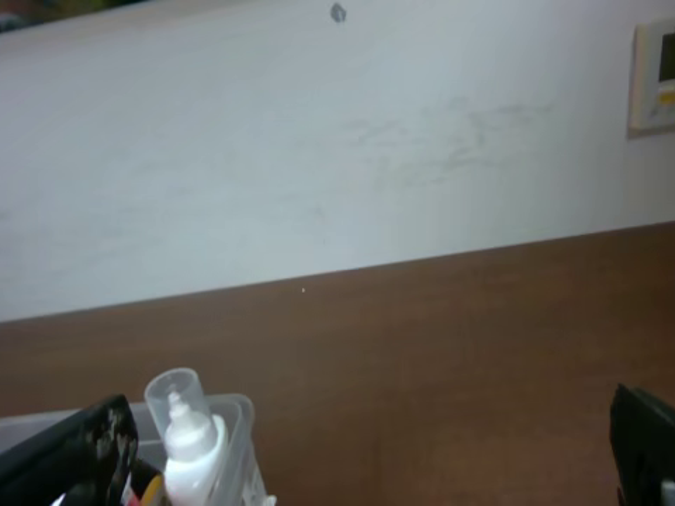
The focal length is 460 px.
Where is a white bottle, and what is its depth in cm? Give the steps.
Location: (194, 435)
Opposite edges: (165, 447), (222, 454)
Apparent span = √((222 − 165)² + (454 − 447)²) = 57 px
Physical span ≈ 3.2 cm
Depth = focal length × physical span ÷ apparent span = 460 × 3.2 ÷ 57 = 25.8 cm
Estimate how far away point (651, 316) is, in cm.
45.8
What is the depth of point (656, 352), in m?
0.41
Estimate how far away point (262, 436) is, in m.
0.41
